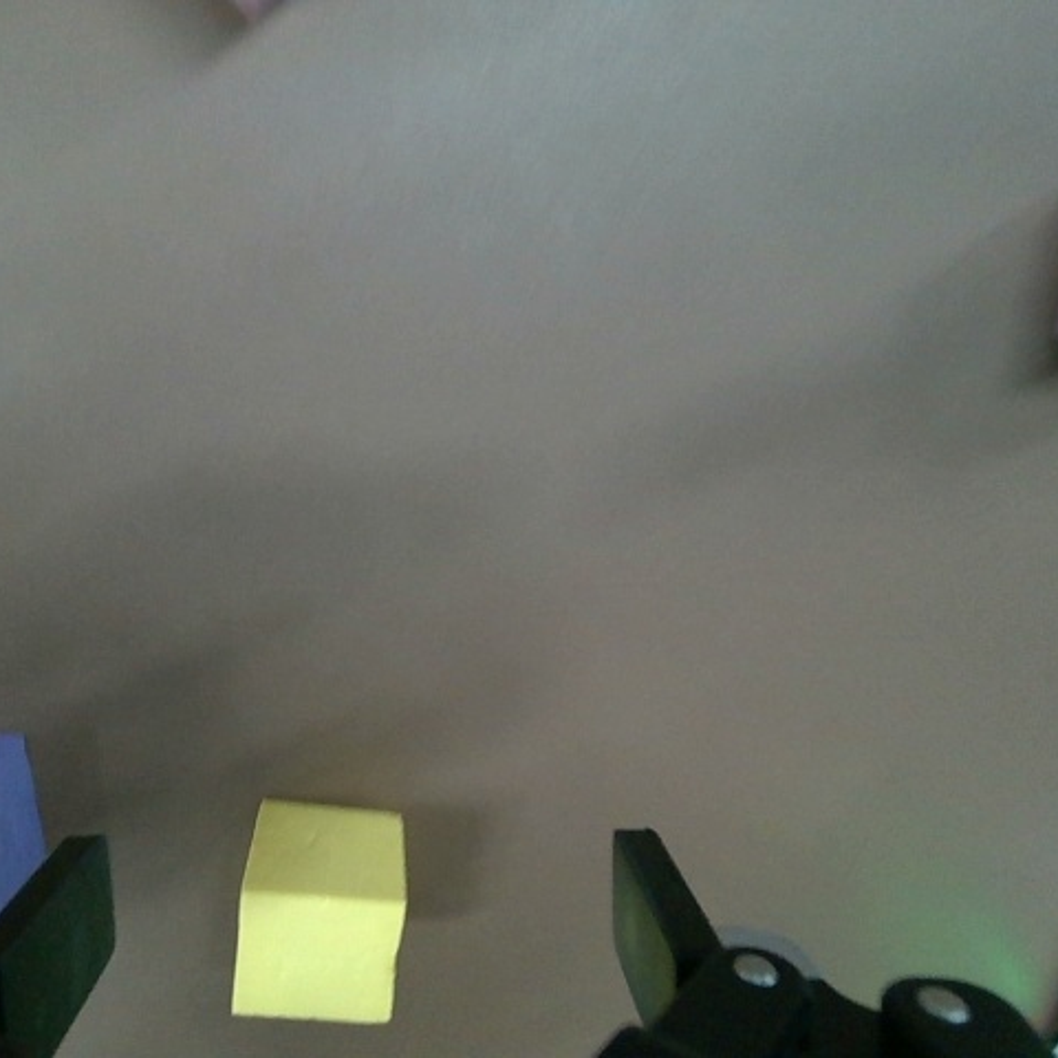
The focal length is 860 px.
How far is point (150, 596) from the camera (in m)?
0.344
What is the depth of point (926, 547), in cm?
34.8
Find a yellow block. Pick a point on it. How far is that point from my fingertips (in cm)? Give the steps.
Where the fingertips would meet: at (363, 843), depth ≈ 16.4 cm
Yellow block: at (322, 880), depth ≈ 32.5 cm
Forward = object depth - fingertip depth = 32.5 - 16.4 = 16.1 cm
Right of the fingertips ≈ -2.6 cm
Down from the fingertips ≈ 7.3 cm
Straight-line distance = √(forward² + right² + down²) = √(16.1² + (-2.6)² + 7.3²) = 17.9 cm
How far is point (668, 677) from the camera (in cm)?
36.1
